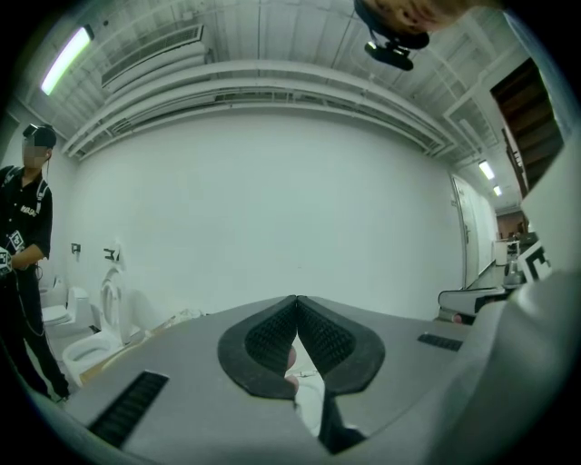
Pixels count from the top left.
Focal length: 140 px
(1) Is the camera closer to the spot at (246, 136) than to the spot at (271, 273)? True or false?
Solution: False.
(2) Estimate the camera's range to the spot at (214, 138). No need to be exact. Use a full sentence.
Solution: Along the camera's viewing axis, the spot at (214, 138) is 101 centimetres out.
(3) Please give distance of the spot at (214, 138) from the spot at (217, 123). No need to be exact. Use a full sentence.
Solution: The segment joining the spot at (214, 138) and the spot at (217, 123) has a length of 22 centimetres.
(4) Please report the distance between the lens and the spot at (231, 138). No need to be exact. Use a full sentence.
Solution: The depth of the spot at (231, 138) is 103 centimetres.
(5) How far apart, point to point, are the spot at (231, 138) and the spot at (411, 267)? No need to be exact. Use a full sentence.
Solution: The spot at (231, 138) and the spot at (411, 267) are 209 centimetres apart.
